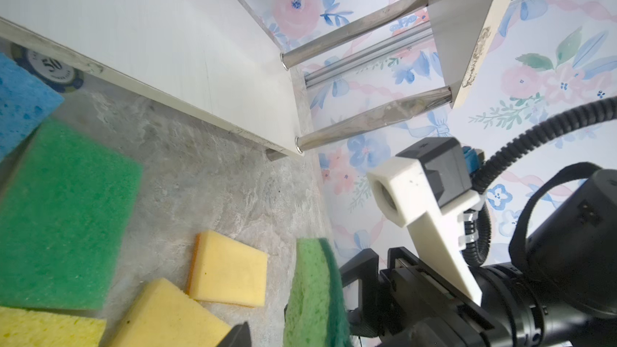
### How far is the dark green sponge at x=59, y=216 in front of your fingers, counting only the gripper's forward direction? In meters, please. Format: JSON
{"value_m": 0.085}

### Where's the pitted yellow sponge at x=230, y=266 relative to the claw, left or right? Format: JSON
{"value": "left"}

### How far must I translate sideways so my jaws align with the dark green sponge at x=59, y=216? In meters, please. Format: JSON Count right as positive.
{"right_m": -0.183}

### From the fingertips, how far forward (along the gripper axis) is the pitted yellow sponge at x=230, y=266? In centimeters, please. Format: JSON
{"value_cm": 17.6}

